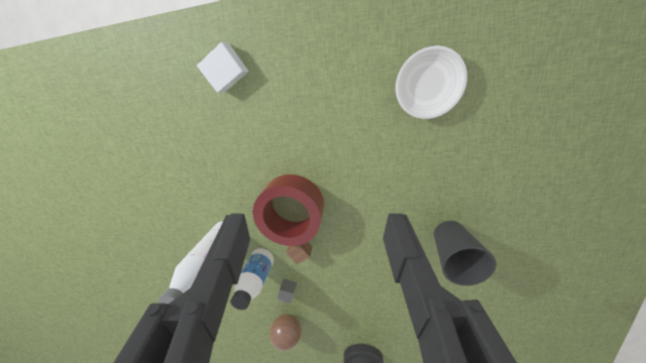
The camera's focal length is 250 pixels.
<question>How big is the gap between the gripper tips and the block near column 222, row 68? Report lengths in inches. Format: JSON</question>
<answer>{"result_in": 11.3}</answer>
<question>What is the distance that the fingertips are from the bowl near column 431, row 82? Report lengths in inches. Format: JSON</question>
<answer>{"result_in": 10.8}</answer>
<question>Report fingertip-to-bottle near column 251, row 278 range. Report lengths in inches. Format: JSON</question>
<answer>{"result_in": 12.3}</answer>
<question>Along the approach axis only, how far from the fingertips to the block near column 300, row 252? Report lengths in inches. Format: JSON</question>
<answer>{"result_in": 6.6}</answer>
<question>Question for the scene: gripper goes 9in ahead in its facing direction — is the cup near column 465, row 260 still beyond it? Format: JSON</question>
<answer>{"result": false}</answer>
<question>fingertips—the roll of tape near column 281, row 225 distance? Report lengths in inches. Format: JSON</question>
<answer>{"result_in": 11.2}</answer>
